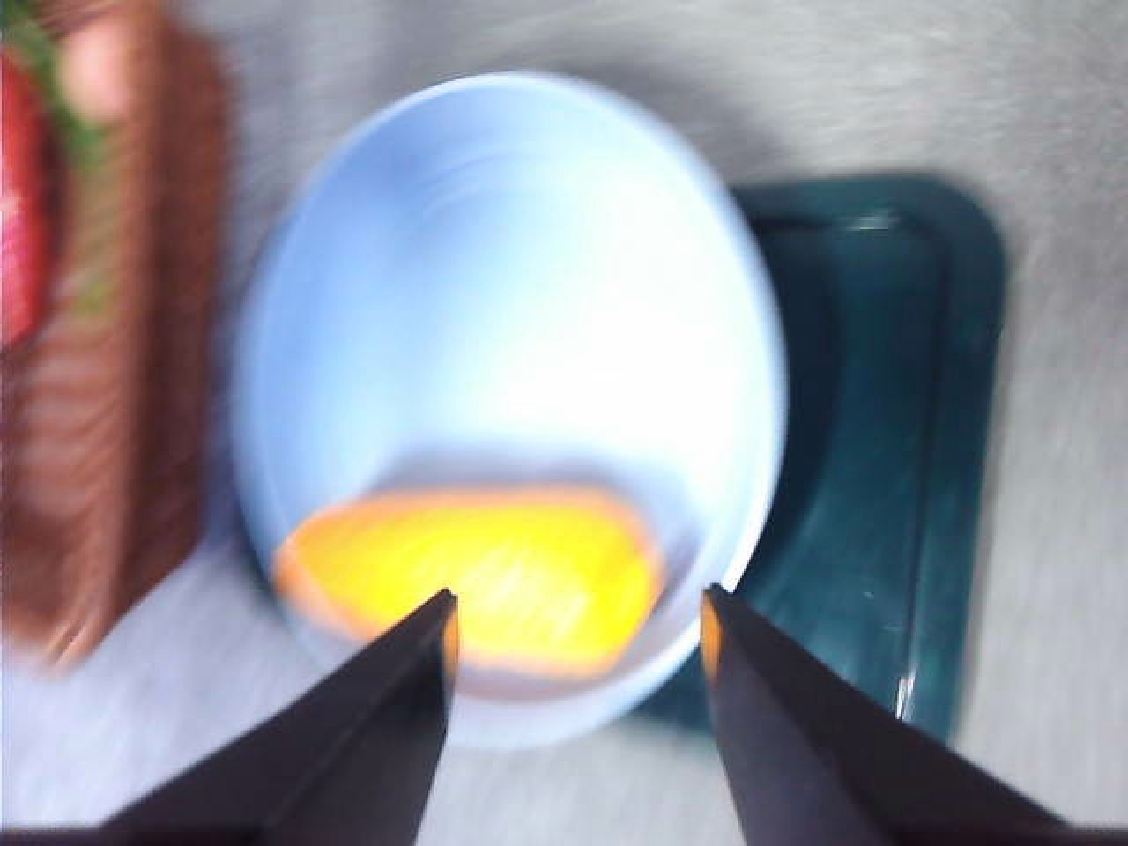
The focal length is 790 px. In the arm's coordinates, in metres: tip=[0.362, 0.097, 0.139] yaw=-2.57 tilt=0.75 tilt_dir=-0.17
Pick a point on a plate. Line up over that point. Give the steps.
Plate: pixel (512, 282)
Going straight down, the gripper lands at: (810, 572)
Offset right in the image ~ -0.092 m
Offset up in the image ~ 0.090 m
Image right, in the arm's axes = (cos(yaw), sin(yaw)) = (cos(-2.57), sin(-2.57)) = (-0.841, -0.541)
Image up, in the arm's axes = (-sin(yaw), cos(yaw)) = (0.541, -0.841)
Move = offset right * image right + offset up * image up = -0.092 * (-0.841, -0.541) + 0.090 * (0.541, -0.841) = (0.126, -0.026) m
Target = tip + move = (0.362, 0.097) + (0.126, -0.026) = (0.488, 0.071) m
Distance to move = sqrt(0.126**2 + (-0.026)**2) = 0.129 m
Lined up before the move (within 0.02 m)? 0.129 >= 0.02, so no
